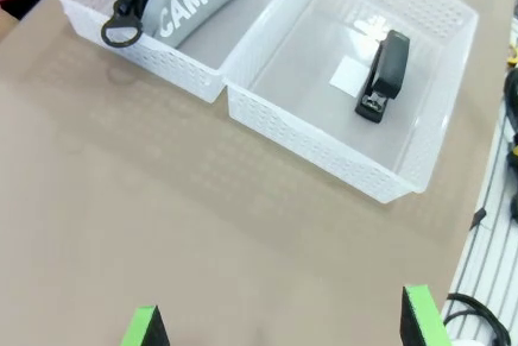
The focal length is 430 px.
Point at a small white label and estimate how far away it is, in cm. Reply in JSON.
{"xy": [349, 75], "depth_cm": 48.9}
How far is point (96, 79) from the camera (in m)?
0.454
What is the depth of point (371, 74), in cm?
47.3
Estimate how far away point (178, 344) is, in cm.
37.3
